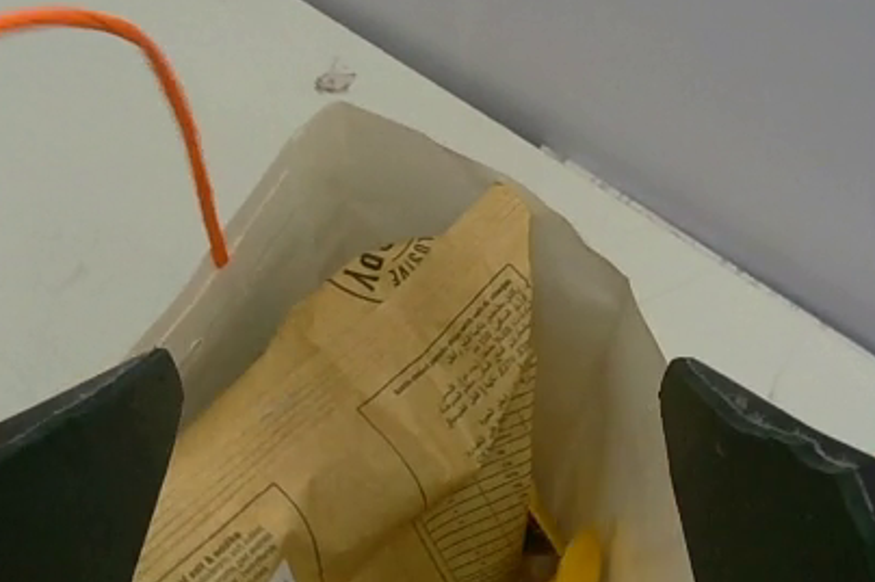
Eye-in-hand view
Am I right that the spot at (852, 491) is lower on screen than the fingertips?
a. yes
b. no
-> a
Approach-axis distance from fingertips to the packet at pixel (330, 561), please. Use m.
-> 0.006 metres
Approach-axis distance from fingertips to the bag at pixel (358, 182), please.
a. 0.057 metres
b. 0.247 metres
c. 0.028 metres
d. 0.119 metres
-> d
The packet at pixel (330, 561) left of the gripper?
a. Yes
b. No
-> a
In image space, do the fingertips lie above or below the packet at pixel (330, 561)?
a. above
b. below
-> a
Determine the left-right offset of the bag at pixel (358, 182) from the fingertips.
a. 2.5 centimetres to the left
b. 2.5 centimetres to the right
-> a
